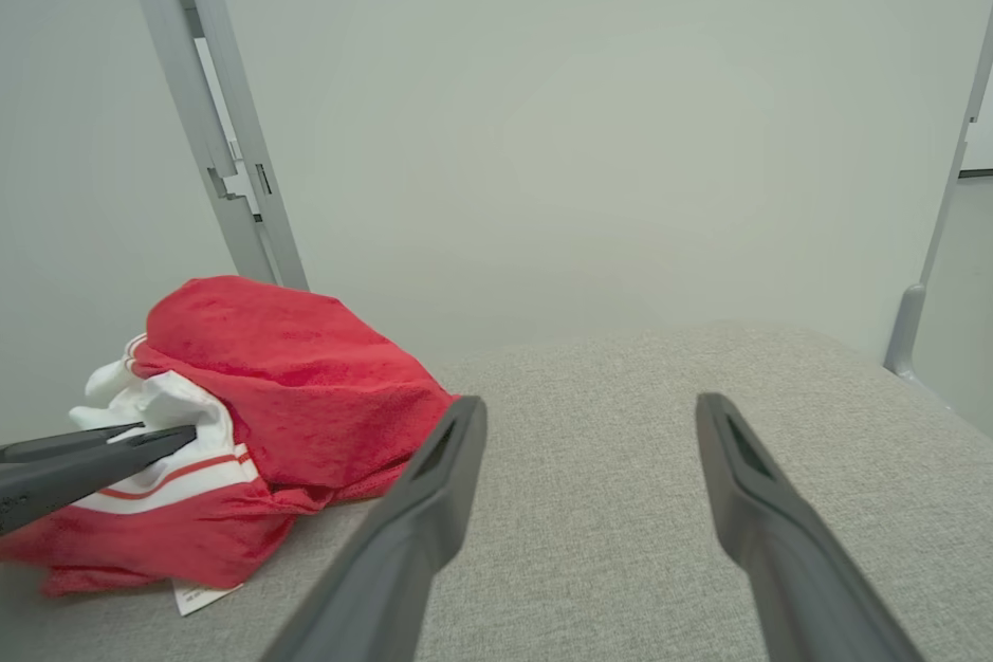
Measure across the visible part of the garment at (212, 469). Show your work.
True span ≈ 17.5 cm
Edge pixels: (122, 589), (339, 301)
Span in pixels = sqrt((339 - 122)^2 + (589 - 301)^2) = 361 px
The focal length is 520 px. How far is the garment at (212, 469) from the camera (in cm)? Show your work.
Distance = focal length * true span / span in pixels = 520 * 17.5 / 361 = 25.2 cm
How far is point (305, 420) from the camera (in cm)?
25.3
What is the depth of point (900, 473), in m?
0.299
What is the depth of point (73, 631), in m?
0.222
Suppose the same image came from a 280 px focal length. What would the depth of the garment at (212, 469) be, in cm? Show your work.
Distance = focal length * true span / span in pixels = 280 * 17.5 / 361 = 13.6 cm
